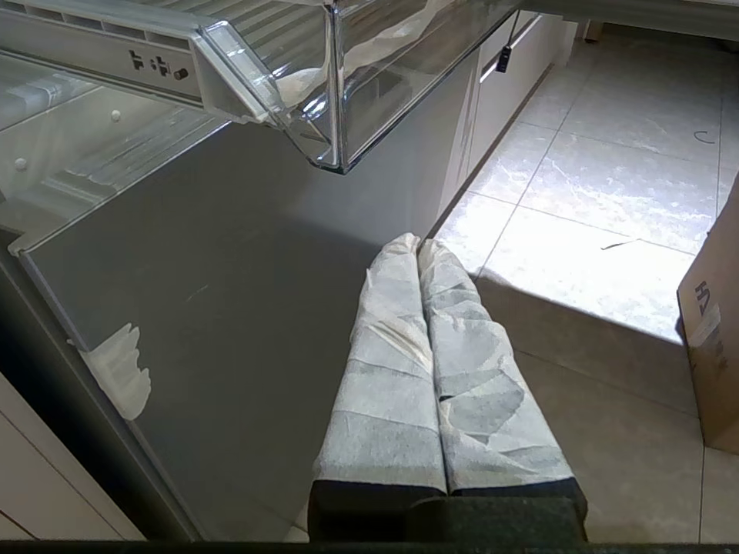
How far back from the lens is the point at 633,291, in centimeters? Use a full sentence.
The range from the camera to the point at 633,291 is 138.7 cm.

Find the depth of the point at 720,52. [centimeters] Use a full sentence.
The point at 720,52 appears at a camera distance of 264.6 cm.

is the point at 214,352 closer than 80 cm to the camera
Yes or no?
Yes.

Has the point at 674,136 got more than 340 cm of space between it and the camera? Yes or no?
No.

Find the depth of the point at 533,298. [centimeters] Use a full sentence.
The camera is separated from the point at 533,298 by 136.8 cm.

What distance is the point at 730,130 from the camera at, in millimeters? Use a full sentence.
In this image, the depth of the point at 730,130 is roughly 2059 mm.

